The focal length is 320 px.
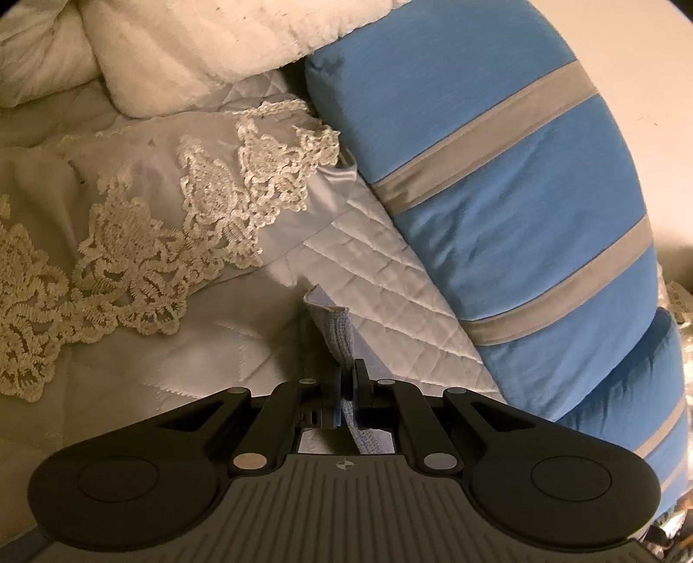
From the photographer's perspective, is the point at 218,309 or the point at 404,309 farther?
the point at 404,309

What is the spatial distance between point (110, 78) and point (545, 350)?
0.518 m

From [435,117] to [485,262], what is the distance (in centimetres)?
16.3

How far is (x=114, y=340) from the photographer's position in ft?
0.400

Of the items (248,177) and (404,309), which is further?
(404,309)

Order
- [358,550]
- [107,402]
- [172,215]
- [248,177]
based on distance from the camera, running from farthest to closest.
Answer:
[248,177]
[172,215]
[107,402]
[358,550]

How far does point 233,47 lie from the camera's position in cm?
17.3

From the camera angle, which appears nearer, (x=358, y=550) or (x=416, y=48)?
(x=358, y=550)

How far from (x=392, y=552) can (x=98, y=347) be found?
0.467 ft

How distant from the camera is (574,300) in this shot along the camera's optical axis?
31.8 cm

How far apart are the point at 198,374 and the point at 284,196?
0.514 ft

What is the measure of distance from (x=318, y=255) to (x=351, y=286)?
1.53 inches

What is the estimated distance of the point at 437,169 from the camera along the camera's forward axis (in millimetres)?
303

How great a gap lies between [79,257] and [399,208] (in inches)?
12.25

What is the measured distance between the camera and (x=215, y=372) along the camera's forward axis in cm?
15.8

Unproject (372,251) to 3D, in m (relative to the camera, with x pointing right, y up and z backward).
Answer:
(0.029, 0.042, -0.319)

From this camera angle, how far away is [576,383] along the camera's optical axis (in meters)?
0.351

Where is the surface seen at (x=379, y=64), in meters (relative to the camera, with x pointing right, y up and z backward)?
(0.035, 0.225, -0.260)

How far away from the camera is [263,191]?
0.234 meters

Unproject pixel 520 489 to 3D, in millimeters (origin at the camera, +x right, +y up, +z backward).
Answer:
(34, -38, -48)

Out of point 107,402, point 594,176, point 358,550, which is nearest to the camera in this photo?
point 358,550

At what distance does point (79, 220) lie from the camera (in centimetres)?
11.0

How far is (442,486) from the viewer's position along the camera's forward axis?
5.1 centimetres
